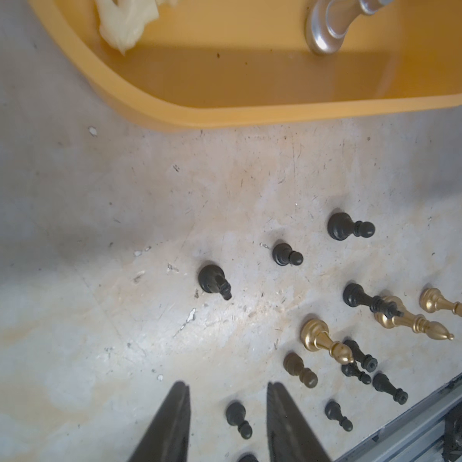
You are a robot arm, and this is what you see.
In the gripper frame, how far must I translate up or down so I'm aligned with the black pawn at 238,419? 10.6 centimeters down
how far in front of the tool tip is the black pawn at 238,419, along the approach 5.2 centimeters
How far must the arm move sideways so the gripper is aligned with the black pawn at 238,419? 1.4 centimeters to the right
